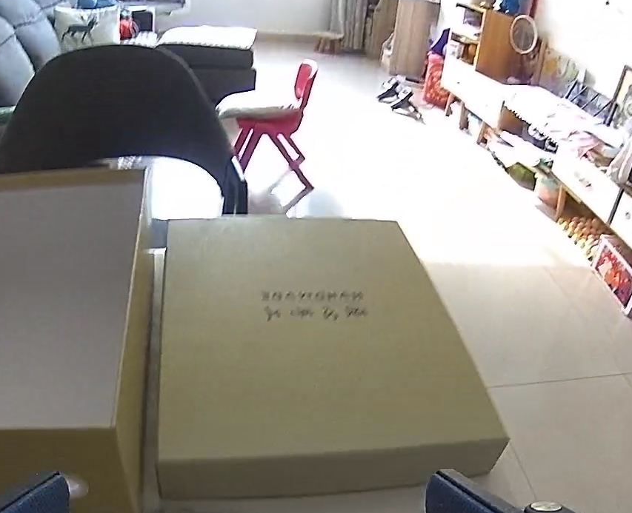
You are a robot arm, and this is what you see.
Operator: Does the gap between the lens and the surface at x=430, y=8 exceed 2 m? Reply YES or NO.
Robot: YES
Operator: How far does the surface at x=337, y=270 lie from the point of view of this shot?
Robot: 0.50 m
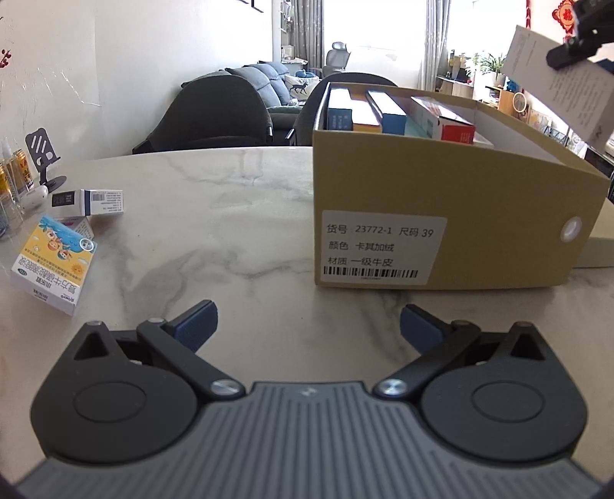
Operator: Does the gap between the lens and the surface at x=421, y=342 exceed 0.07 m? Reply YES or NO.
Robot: YES
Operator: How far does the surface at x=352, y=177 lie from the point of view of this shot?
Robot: 0.16 m
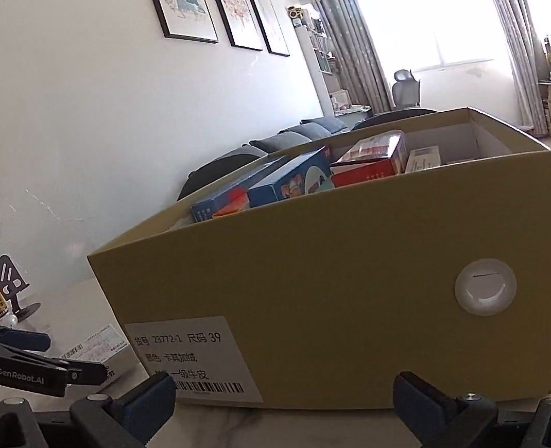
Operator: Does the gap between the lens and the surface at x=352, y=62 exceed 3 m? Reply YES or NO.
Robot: YES
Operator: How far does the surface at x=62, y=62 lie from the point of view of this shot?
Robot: 0.99 m
